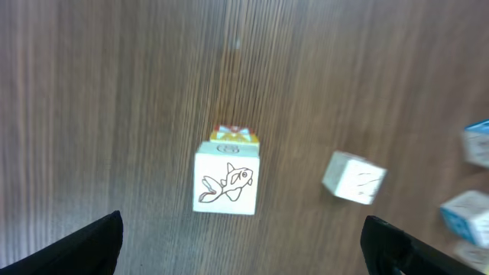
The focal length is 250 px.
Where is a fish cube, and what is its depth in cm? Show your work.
Pixel: (466, 209)
Edge pixels: (464, 192), (464, 238)
Apparent size = 238 − 192 = 46 px
Physical size ≈ 4.0 cm
Distance = focal length × physical size / apparent size = 250 × 4.0 / 46 = 21.7 cm
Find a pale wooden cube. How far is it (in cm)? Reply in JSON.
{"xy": [354, 176], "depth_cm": 18.7}
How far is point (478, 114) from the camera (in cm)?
21.4
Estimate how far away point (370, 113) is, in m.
0.21
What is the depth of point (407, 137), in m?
0.21
